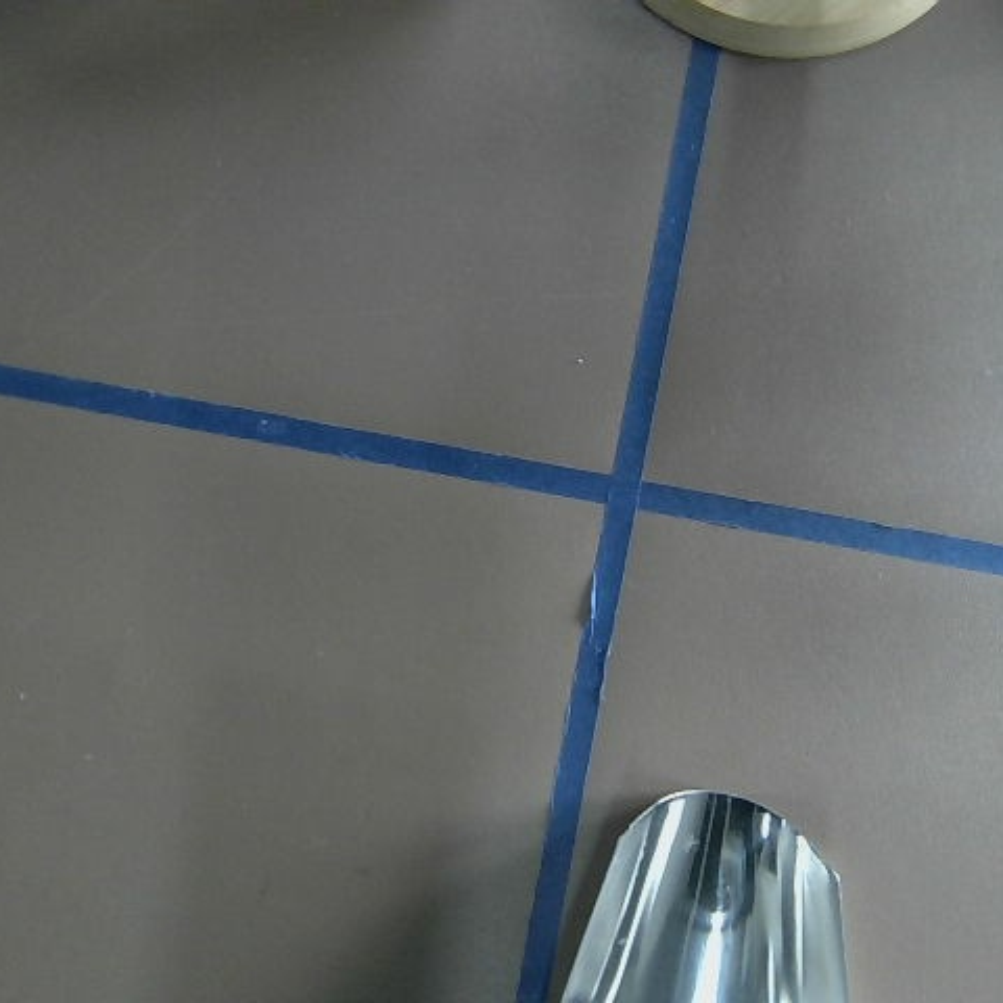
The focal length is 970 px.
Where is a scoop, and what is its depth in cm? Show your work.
Location: (707, 910)
Opposite edges: (596, 896), (838, 896)
Span in the image = 838 - 596 = 242 px
True span ≈ 7.8 cm
Distance = focal length * true span / span in the image = 970 * 7.8 / 242 = 31.3 cm
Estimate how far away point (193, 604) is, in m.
0.319
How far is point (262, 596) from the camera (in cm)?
31.9
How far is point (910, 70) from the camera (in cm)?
33.3
